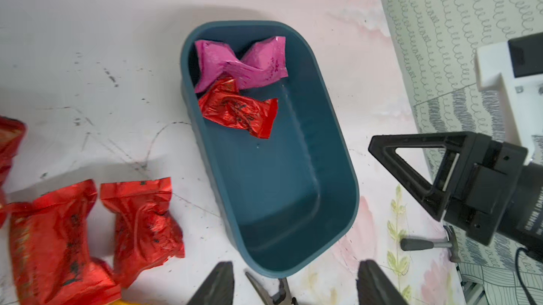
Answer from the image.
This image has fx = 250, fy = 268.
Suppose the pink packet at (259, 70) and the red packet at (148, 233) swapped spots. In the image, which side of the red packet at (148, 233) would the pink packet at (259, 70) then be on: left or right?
Left.
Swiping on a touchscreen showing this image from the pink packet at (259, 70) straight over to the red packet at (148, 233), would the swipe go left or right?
Left.
